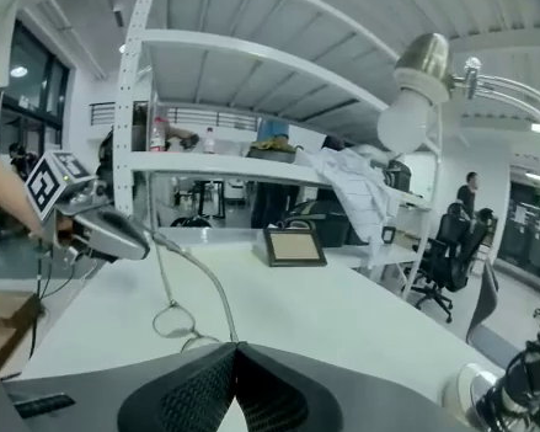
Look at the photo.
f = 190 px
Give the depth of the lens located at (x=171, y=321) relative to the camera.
Looks like 20 centimeters.
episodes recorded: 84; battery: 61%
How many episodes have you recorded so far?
I have recorded 84 episodes so far.
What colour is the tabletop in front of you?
White
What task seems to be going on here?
Someone seems to be working at a table with a hand-held gripper, but the exact task isn't clear.
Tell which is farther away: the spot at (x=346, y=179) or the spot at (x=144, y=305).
Farther: the spot at (x=346, y=179)
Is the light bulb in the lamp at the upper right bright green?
No, the bulb in that lamp is white.
